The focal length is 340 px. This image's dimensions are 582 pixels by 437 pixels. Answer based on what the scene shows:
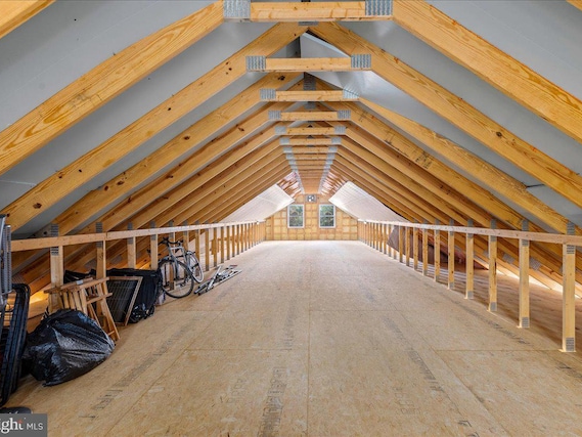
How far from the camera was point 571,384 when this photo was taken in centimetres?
228

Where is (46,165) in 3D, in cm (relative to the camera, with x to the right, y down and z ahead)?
(-185, -40, 269)

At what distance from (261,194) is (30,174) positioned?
825 cm

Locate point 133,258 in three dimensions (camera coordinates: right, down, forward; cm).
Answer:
(-198, 50, 442)

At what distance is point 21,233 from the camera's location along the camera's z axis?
10.9ft

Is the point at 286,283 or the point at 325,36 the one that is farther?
the point at 286,283

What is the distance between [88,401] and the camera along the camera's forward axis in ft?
7.10

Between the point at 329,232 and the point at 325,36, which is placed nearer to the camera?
the point at 325,36

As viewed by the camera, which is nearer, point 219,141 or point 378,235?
point 219,141

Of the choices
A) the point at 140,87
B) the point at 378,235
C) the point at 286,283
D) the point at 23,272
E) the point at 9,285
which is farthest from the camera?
the point at 378,235

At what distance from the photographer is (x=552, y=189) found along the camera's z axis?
2721mm

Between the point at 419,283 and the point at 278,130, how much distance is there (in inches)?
136

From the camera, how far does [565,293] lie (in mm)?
2884

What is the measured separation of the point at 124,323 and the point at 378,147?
13.1 ft

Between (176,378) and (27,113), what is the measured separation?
191cm

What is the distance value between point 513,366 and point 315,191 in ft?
38.3

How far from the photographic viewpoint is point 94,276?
3883 millimetres

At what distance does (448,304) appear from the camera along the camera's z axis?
4401mm

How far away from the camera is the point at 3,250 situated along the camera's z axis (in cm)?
199

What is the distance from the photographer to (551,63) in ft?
6.10

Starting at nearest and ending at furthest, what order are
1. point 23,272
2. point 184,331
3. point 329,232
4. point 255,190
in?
point 184,331 → point 23,272 → point 255,190 → point 329,232

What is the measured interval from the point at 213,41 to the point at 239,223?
26.8ft

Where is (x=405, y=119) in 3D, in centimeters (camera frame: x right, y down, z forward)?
(120, -104, 356)
